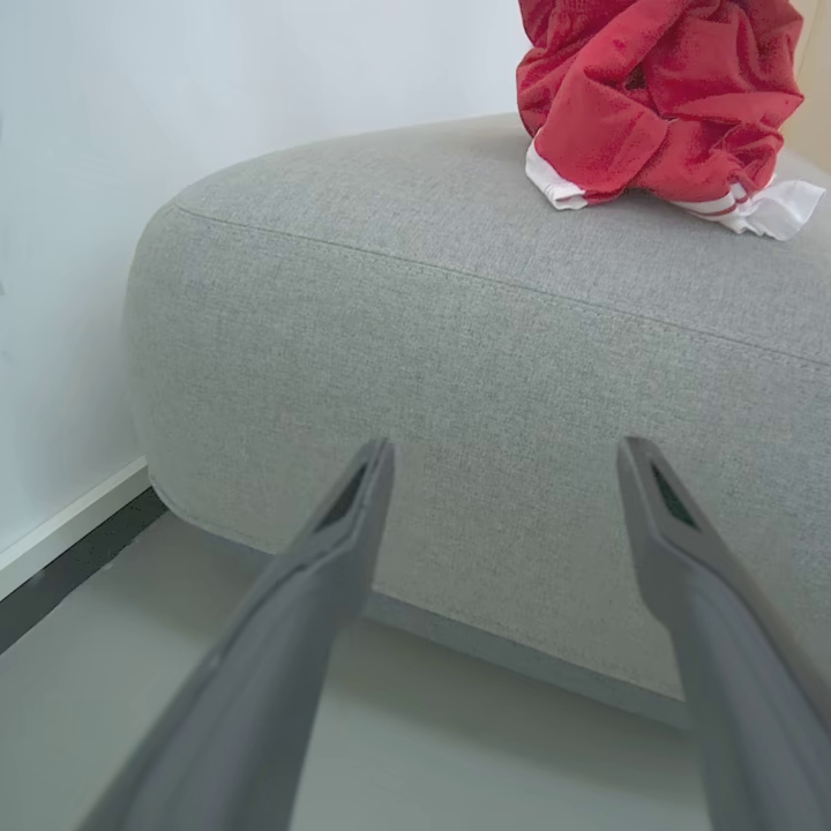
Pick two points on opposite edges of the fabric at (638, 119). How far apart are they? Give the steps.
True span ≈ 14.9 cm
Edge pixels: (523, 119), (785, 119)
Apparent span = 785 - 523 = 262 px
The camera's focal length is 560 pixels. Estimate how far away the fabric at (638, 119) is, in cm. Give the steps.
Distance from the camera = focal length * true span / apparent span = 560 * 14.9 / 262 = 31.8 cm
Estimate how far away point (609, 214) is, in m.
0.309
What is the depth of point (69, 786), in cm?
30.7
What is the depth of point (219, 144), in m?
0.481
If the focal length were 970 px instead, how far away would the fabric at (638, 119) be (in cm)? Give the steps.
Distance from the camera = focal length * true span / apparent span = 970 * 14.9 / 262 = 55.2 cm
